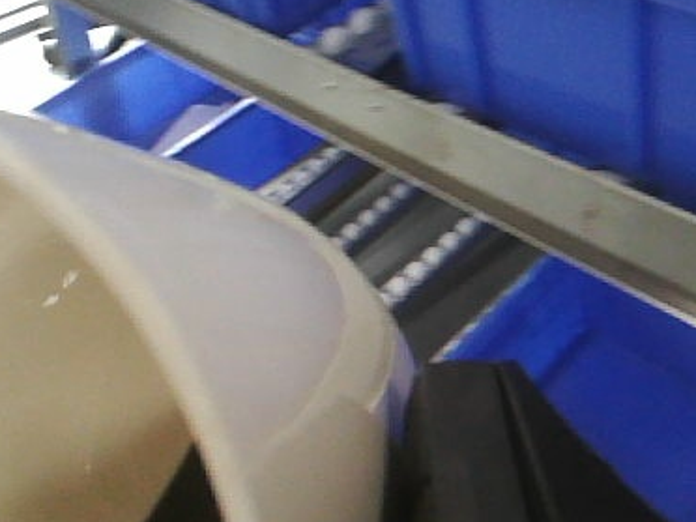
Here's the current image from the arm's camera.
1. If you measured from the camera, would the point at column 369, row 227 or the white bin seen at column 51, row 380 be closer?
white bin seen at column 51, row 380
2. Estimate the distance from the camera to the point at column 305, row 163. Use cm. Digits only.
160.1
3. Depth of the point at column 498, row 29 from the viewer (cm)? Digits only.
64.3
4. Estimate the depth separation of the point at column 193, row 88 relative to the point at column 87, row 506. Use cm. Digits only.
161.4
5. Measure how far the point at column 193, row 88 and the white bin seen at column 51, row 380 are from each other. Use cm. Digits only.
167.3
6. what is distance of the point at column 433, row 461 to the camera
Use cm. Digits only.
10.0
